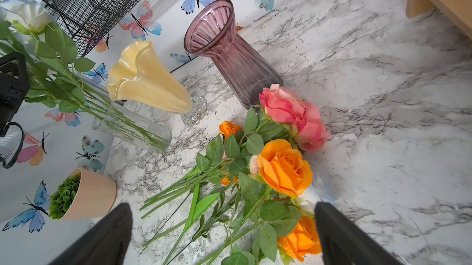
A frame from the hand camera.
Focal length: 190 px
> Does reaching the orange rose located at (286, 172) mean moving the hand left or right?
Right.
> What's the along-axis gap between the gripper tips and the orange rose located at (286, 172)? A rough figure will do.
13 centimeters.
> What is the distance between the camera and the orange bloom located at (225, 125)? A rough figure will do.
41 centimeters.
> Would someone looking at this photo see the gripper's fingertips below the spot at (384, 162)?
Yes.
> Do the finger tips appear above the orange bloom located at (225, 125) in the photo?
No.
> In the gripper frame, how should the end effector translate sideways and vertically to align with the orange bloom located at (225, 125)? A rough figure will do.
Right 1 centimeter, down 13 centimeters.
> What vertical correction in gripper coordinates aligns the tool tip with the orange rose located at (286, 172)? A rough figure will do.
The gripper should go 9 centimeters down.
